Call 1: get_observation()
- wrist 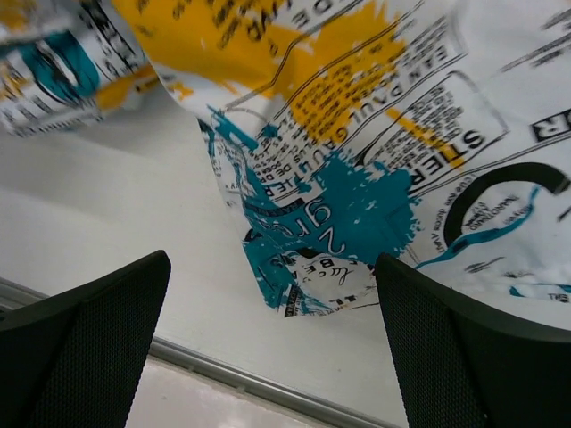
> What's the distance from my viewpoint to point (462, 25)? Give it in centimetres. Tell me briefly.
The depth at point (462, 25) is 18.5 cm.
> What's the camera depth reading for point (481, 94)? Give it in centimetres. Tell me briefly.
Point (481, 94) appears at a camera distance of 19.6 cm.
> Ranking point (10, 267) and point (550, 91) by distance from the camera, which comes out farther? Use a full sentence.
Of point (10, 267) and point (550, 91), the more remote from the camera is point (10, 267).
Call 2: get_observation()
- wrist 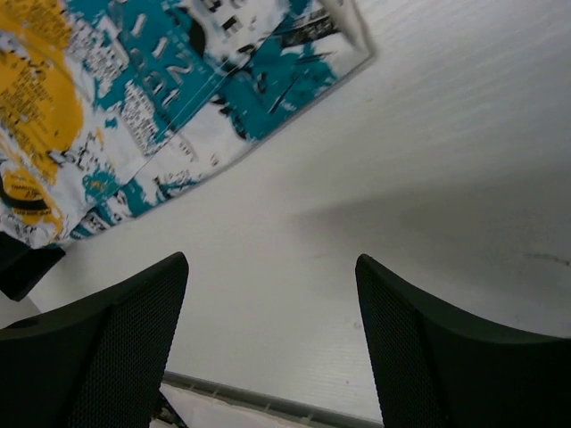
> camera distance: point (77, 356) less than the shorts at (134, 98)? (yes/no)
yes
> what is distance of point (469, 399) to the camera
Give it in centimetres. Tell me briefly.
In camera coordinates, point (469, 399) has a depth of 6.1 cm.
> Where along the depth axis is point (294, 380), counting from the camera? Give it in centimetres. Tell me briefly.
The depth at point (294, 380) is 30.9 cm.
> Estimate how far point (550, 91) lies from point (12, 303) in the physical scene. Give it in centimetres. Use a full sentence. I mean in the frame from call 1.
Measured in 3D, the distance from point (12, 303) to point (550, 91) is 53.2 cm.
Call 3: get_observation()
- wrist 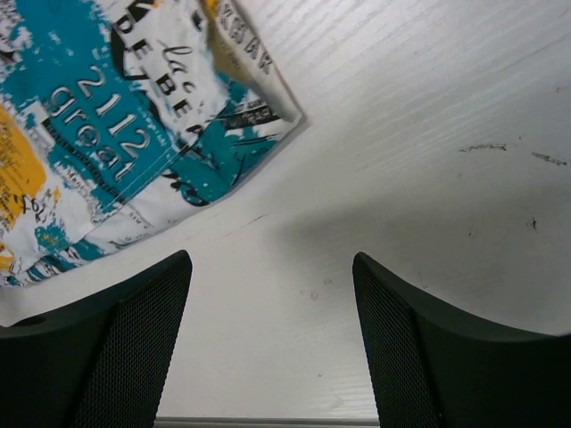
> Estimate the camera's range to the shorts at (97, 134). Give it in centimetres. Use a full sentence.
Seen from the camera, the shorts at (97, 134) lie at a depth of 19.8 cm.
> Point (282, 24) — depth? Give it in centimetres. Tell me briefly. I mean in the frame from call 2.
Point (282, 24) has a depth from the camera of 14.8 cm.
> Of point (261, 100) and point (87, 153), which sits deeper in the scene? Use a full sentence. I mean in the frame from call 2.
Given point (261, 100) and point (87, 153), the farther one from the lens is point (87, 153).
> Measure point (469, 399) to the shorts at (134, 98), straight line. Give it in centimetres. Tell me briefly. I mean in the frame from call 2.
From point (469, 399) to the shorts at (134, 98) it is 23.2 cm.
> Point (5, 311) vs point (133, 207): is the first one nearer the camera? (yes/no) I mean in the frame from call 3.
no
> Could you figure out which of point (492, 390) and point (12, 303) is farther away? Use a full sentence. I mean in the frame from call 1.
Between point (492, 390) and point (12, 303), the object deeper in the scene is point (12, 303).
